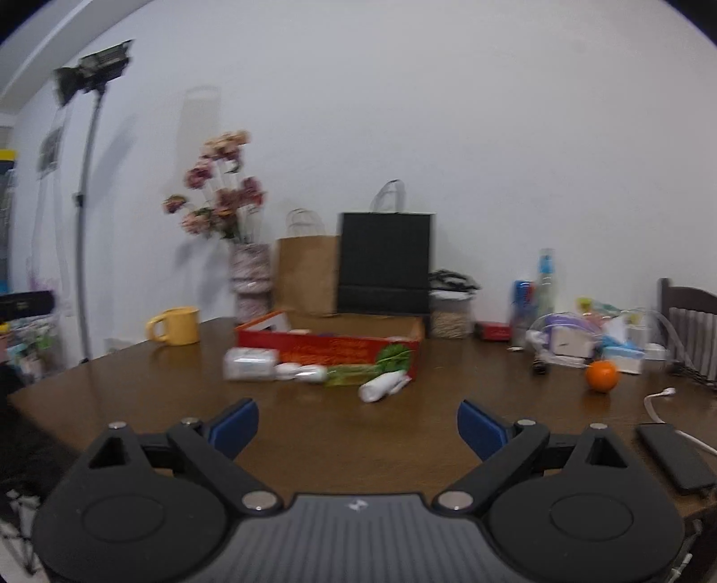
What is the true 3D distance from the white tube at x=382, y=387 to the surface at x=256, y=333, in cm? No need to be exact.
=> Approximately 25 cm.
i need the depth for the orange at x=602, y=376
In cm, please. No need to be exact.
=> The orange at x=602, y=376 sits about 47 cm away.
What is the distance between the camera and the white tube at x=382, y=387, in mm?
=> Around 473 mm.
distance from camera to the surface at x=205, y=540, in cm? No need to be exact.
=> The camera is 4 cm from the surface at x=205, y=540.
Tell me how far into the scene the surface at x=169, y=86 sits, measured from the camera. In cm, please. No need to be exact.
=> About 99 cm.
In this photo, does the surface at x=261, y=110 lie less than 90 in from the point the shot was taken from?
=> Yes
